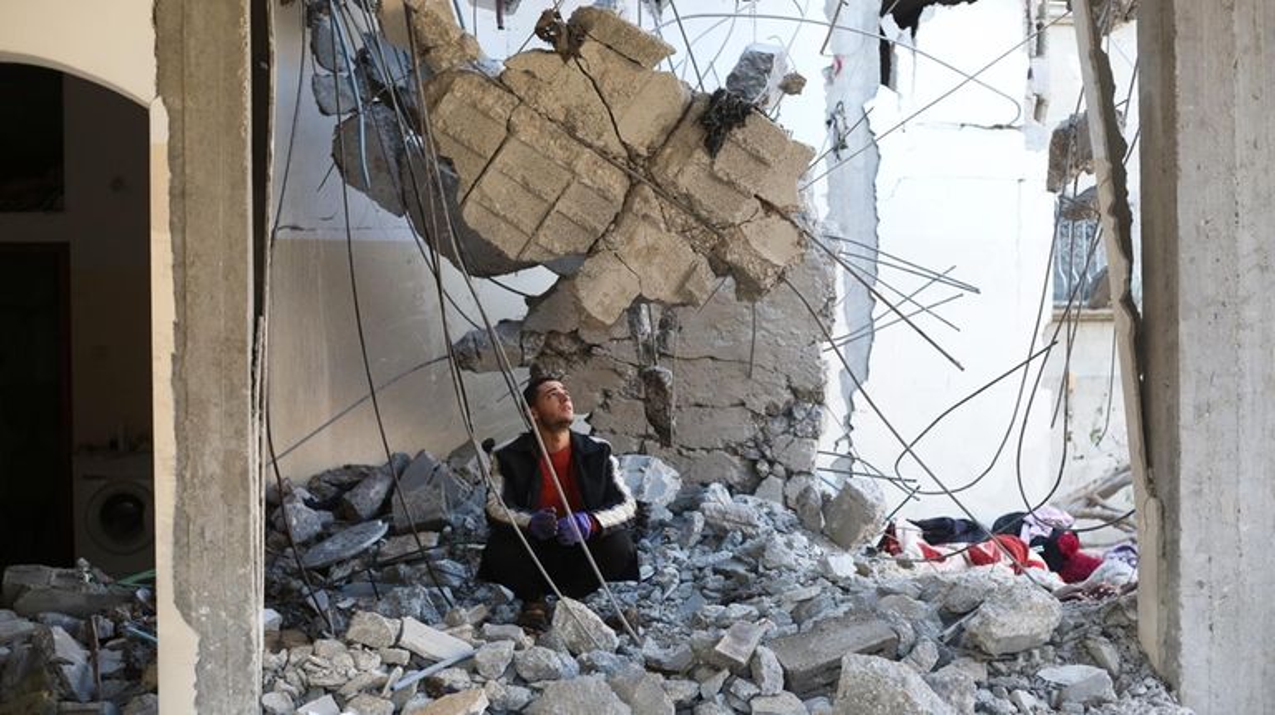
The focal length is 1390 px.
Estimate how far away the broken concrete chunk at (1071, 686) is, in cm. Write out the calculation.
Edges: (1037, 677), (1109, 674)
Real size ≈ 24.4 cm
Size in pixels = √((1109 - 1037)² + (677 - 674)²) = 72 px
Distance = focal length × real size / size in pixels = 1390 × 24.4 / 72 = 471.1 cm
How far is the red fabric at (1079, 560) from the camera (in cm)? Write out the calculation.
Edges: (1057, 538), (1093, 573)
Real size ≈ 28.5 cm
Size in pixels = √((1093 - 1057)² + (573 - 538)²) = 50 px
Distance = focal length × real size / size in pixels = 1390 × 28.5 / 50 = 792.3 cm
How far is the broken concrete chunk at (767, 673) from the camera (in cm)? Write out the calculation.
Edges: (756, 647), (779, 693)
Real size ≈ 17.7 cm
Size in pixels = √((779 - 756)² + (693 - 647)²) = 51 px
Distance = focal length × real size / size in pixels = 1390 × 17.7 / 51 = 482.4 cm
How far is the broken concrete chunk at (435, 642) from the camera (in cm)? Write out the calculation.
Edges: (400, 622), (472, 652)
Real size ≈ 28.4 cm
Size in pixels = √((472 - 400)² + (652 - 622)²) = 78 px
Distance = focal length × real size / size in pixels = 1390 × 28.4 / 78 = 506.1 cm
